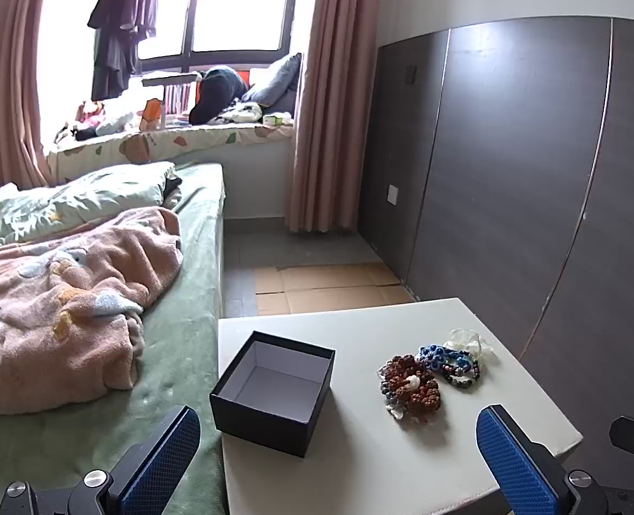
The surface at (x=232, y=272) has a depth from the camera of 156 cm.
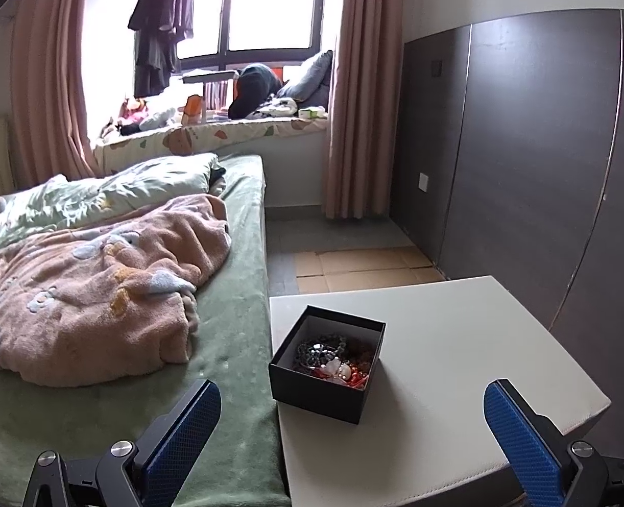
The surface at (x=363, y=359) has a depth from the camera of 36 cm.
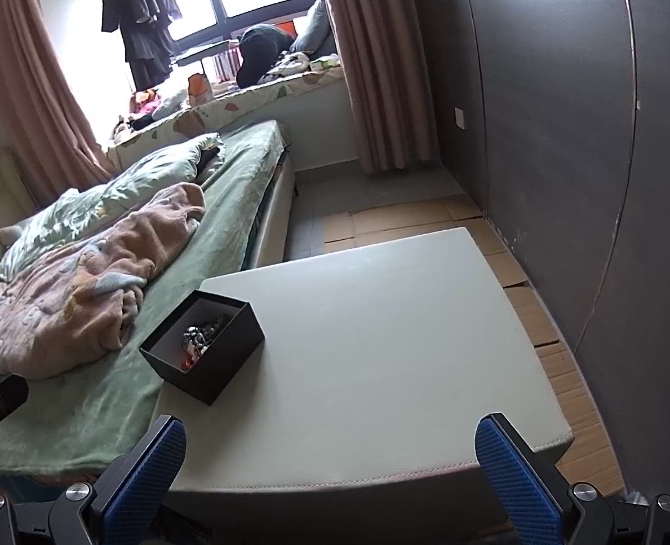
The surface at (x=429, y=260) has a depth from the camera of 47 cm.
